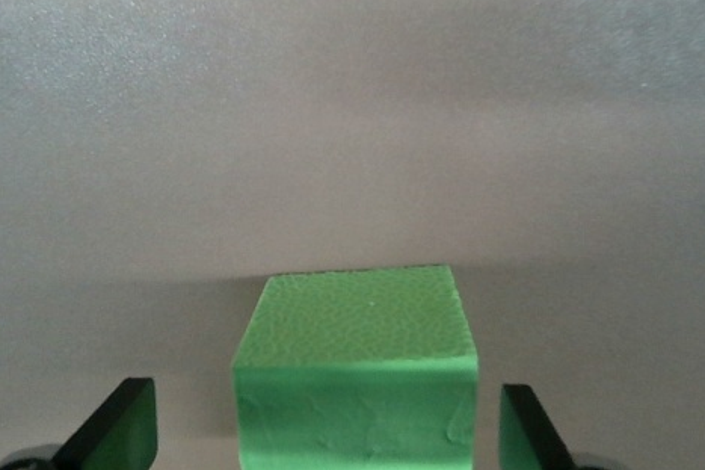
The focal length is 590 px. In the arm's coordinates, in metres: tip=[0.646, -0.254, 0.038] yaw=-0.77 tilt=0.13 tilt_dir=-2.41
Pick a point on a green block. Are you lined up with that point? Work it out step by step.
Green block: pixel (355, 363)
Going straight down, the gripper lands at: (328, 413)
Gap right in the picture: about 0.009 m
Gap up in the picture: about 0.024 m
Picture right, in the arm's axes = (cos(yaw), sin(yaw)) = (cos(-0.77), sin(-0.77)) = (0.718, -0.696)
Picture up, in the arm's axes = (-sin(yaw), cos(yaw)) = (0.696, 0.718)
Move = gap right * picture right + gap up * picture up = 0.009 * (0.718, -0.696) + 0.024 * (0.696, 0.718) = (0.023, 0.011) m
Goal = tip + move = (0.646, -0.254) + (0.023, 0.011) = (0.669, -0.243) m
Distance to move = sqrt(0.023^2 + 0.011^2) = 0.025 m
Lined up (within 0.02 m)? 0.025 >= 0.02, so no
